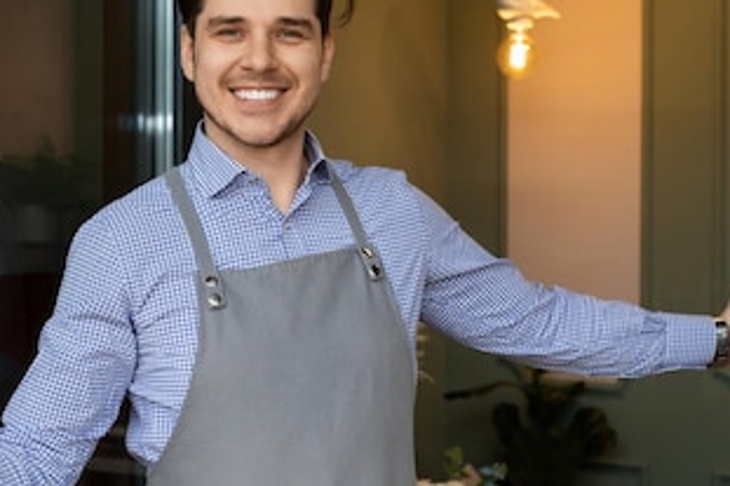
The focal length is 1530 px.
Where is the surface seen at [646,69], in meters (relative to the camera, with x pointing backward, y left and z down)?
(-4.89, -0.89, -0.55)

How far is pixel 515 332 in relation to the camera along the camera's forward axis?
1843mm

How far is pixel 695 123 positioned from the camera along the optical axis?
4820 mm

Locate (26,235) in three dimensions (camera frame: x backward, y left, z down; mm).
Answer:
(-2094, 467, -10)

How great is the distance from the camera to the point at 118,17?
2.31 m

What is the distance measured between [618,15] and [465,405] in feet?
4.53

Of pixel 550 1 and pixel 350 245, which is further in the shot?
pixel 550 1

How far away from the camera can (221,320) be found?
1637mm

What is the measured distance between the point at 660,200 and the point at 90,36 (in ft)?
9.71

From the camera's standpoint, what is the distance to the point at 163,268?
165 centimetres

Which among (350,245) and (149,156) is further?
(149,156)

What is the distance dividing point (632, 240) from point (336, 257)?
3.34m

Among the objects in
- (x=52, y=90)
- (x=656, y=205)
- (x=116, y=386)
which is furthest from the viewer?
(x=656, y=205)

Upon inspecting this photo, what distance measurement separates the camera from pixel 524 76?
5.11 metres

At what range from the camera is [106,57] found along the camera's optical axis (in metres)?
2.28

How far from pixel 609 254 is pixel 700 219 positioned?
33 cm

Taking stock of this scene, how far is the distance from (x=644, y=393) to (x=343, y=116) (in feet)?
4.61

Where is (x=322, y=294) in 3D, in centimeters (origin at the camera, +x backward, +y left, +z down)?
(-169, 5, 6)

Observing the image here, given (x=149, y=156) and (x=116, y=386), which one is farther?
(x=149, y=156)

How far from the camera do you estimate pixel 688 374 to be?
15.9ft

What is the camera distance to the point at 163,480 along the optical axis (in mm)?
1666

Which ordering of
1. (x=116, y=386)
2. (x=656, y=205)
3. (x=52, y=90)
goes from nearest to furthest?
(x=116, y=386)
(x=52, y=90)
(x=656, y=205)

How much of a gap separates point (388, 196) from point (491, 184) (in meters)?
3.40
